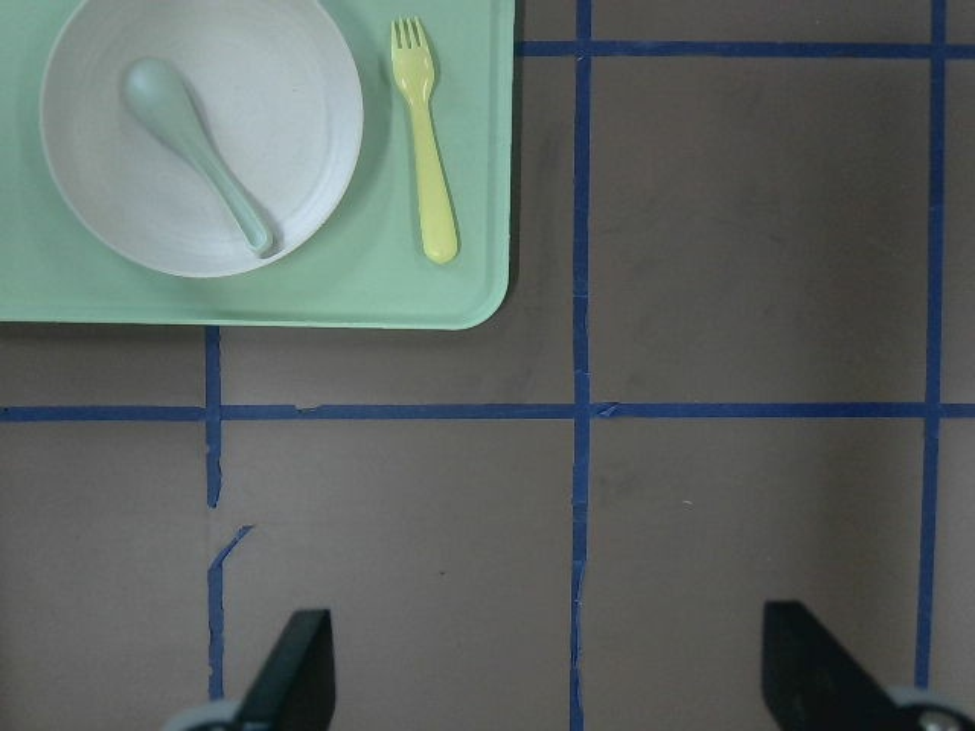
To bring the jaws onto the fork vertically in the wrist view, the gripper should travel 21.3 cm up.
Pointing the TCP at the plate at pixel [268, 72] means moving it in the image up.
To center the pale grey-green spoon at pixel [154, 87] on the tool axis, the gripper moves 23.0 cm to the left and 20.6 cm up.
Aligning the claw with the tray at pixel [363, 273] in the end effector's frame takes 9.9 cm to the left and 8.8 cm up.
